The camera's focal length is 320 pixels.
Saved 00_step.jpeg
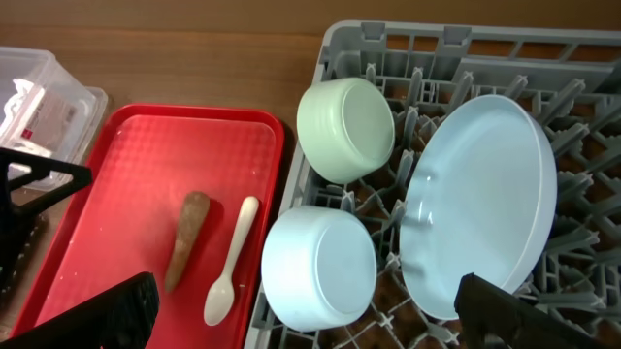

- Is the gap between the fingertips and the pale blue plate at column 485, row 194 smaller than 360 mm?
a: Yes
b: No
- a
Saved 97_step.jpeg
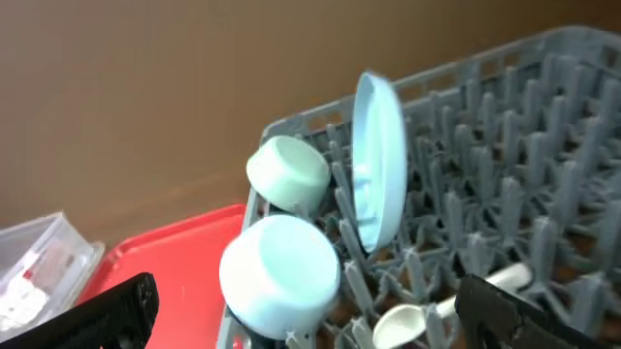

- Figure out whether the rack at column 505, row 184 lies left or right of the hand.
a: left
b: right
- b
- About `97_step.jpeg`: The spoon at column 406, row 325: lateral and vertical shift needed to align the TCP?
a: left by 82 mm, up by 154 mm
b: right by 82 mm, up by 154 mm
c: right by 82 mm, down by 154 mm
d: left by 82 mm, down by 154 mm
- c
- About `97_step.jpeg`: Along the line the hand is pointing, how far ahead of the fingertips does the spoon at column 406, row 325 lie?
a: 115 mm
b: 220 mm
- a
